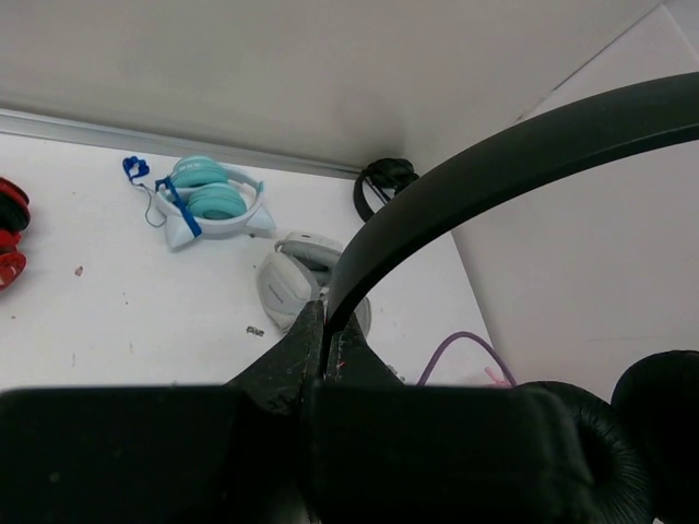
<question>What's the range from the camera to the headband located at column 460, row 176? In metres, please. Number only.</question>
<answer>0.10</answer>
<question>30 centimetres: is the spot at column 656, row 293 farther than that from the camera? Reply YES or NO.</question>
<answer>YES.</answer>
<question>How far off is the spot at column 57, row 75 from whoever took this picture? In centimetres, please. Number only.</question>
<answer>57</answer>
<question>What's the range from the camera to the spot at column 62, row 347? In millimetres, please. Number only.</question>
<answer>512</answer>
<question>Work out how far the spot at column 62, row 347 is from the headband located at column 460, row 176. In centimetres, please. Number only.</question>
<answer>57</answer>
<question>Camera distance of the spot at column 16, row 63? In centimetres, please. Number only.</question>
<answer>55</answer>
